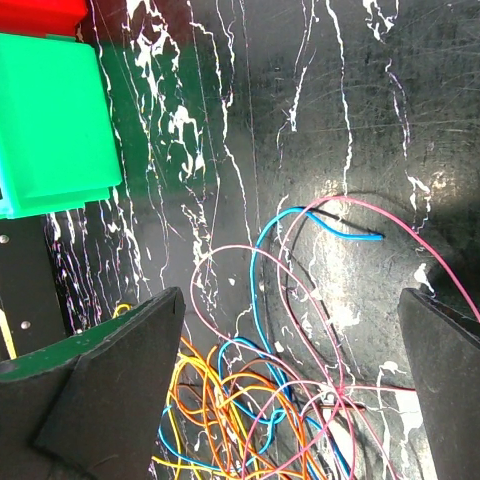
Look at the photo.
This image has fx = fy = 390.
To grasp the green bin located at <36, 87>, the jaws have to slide left.
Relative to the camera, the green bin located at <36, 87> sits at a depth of twenty-five centimetres.
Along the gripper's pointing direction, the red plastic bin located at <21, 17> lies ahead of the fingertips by twenty centimetres.
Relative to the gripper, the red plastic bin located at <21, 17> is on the left.
